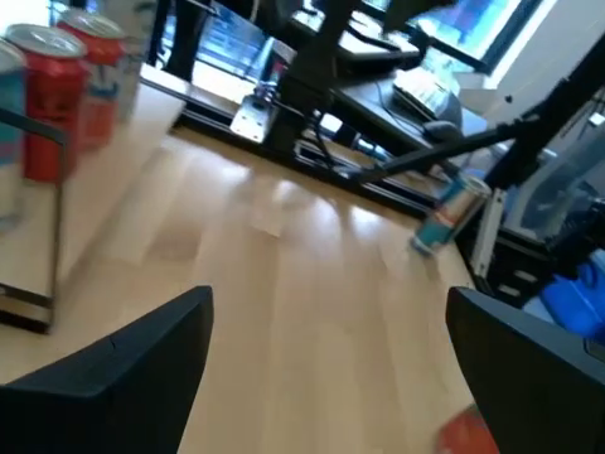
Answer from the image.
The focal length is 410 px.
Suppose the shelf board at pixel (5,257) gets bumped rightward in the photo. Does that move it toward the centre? Yes
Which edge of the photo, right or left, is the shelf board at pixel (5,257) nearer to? Left
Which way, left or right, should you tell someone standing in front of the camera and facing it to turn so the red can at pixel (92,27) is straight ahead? Right
